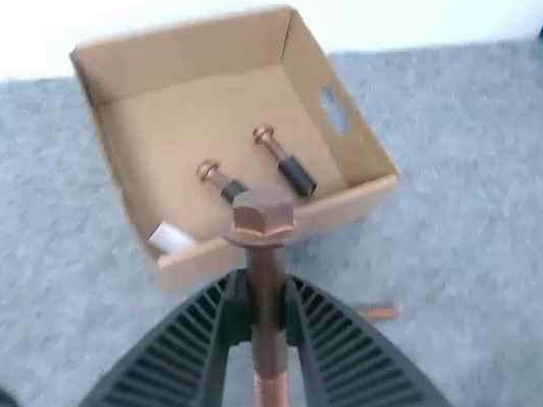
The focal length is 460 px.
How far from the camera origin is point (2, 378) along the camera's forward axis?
0.31 metres

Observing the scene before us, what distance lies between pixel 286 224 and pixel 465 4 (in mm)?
466

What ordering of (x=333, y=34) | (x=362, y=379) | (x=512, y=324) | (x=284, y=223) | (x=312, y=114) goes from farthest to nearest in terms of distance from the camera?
(x=333, y=34), (x=312, y=114), (x=512, y=324), (x=284, y=223), (x=362, y=379)

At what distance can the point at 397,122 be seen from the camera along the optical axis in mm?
462

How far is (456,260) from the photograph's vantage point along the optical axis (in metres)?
0.40

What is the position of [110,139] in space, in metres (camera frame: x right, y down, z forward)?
(-0.134, -0.053, 0.395)

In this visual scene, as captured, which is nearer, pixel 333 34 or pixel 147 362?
pixel 147 362

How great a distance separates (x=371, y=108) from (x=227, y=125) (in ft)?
0.48

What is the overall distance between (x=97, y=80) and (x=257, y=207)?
0.32 meters

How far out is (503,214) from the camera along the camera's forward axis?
0.43 metres

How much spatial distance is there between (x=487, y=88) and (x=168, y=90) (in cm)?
34.3

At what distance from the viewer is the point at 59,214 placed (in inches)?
14.31

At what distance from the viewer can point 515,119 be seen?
49.4 cm

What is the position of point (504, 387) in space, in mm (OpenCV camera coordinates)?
(184, 146, 361)

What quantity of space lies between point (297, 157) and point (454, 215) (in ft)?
0.51

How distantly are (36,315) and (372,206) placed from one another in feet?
0.86

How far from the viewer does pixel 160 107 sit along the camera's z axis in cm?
41.7

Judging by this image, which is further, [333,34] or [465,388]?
[333,34]

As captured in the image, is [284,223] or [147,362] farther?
[284,223]

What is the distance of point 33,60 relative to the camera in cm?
40.2

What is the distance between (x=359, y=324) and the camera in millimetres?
104

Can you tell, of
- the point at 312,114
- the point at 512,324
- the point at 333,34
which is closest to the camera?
the point at 512,324

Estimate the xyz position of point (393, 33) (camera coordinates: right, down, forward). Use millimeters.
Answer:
(129, -180, 491)
